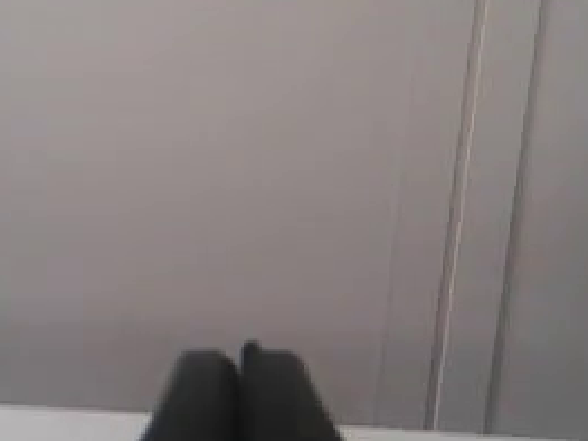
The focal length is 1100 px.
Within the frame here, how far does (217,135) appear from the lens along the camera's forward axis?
1070 mm

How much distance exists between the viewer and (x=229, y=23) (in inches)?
40.94

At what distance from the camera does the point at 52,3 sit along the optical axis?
40.19 inches

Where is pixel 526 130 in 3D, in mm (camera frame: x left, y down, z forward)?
(-226, -88, 1090)

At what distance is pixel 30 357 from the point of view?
112.2cm

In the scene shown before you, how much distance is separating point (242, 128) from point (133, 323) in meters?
0.230

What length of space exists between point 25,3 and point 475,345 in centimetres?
56.8

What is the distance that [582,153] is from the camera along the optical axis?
3.613ft

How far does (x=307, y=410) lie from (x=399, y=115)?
0.991 meters

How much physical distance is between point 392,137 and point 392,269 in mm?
137

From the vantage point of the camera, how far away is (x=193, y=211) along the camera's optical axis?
1090 millimetres

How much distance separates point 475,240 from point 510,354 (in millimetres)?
130

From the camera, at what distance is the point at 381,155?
3.578 ft

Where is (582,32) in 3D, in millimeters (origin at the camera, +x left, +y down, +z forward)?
(-275, -180, 1066)

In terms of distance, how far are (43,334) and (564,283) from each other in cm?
52.9

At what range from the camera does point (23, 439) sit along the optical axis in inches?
28.65

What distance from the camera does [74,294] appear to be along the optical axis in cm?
110.5

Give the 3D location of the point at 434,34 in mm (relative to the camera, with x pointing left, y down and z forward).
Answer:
(-135, -179, 1059)
